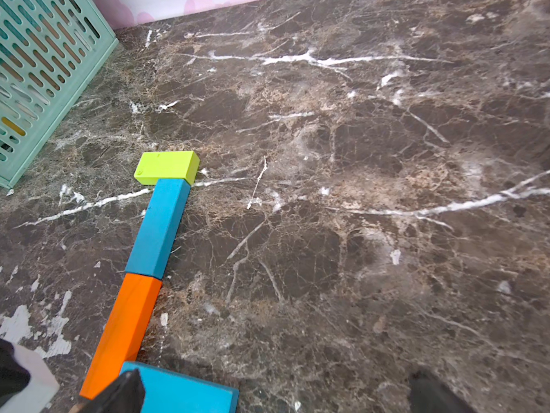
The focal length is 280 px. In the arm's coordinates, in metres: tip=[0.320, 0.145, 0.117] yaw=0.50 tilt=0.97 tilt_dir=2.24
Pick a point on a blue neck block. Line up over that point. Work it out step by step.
Blue neck block: at (160, 229)
Where the gripper would land: (311, 387)
Offset right in the image ~ -0.126 m
Offset up in the image ~ 0.116 m
Image right, in the arm's axes = (cos(yaw), sin(yaw)) = (cos(0.50), sin(0.50)) = (0.878, 0.479)
Image up, in the arm's axes = (-sin(yaw), cos(yaw)) = (-0.479, 0.878)
Move = offset right * image right + offset up * image up = -0.126 * (0.878, 0.479) + 0.116 * (-0.479, 0.878) = (-0.166, 0.041) m
Goal = tip + move = (0.320, 0.145) + (-0.166, 0.041) = (0.154, 0.186) m
Length of the move = sqrt((-0.166)**2 + 0.041**2) = 0.171 m
Lined up before moving (within 0.02 m)? 0.171 >= 0.02, so no
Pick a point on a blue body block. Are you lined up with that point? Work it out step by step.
Blue body block: at (188, 402)
Where the gripper would land: (311, 387)
Offset right in the image ~ -0.081 m
Offset up in the image ~ -0.008 m
Image right, in the arm's axes = (cos(yaw), sin(yaw)) = (cos(0.50), sin(0.50)) = (0.878, 0.479)
Image up, in the arm's axes = (-sin(yaw), cos(yaw)) = (-0.479, 0.878)
Move = offset right * image right + offset up * image up = -0.081 * (0.878, 0.479) + (-0.008) * (-0.479, 0.878) = (-0.067, -0.046) m
Goal = tip + move = (0.320, 0.145) + (-0.067, -0.046) = (0.253, 0.099) m
Length of the move = sqrt((-0.067)**2 + (-0.046)**2) = 0.081 m
Lined up (within 0.02 m)? 0.081 >= 0.02, so no
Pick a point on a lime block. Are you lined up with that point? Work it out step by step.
Lime block: at (166, 167)
Where the gripper would land: (311, 387)
Offset right in the image ~ -0.131 m
Offset up in the image ~ 0.180 m
Image right, in the arm's axes = (cos(yaw), sin(yaw)) = (cos(0.50), sin(0.50)) = (0.878, 0.479)
Image up, in the arm's axes = (-sin(yaw), cos(yaw)) = (-0.479, 0.878)
Move = offset right * image right + offset up * image up = -0.131 * (0.878, 0.479) + 0.180 * (-0.479, 0.878) = (-0.201, 0.095) m
Goal = tip + move = (0.320, 0.145) + (-0.201, 0.095) = (0.119, 0.240) m
Length of the move = sqrt((-0.201)**2 + 0.095**2) = 0.222 m
Lined up (within 0.02 m)? 0.222 >= 0.02, so no
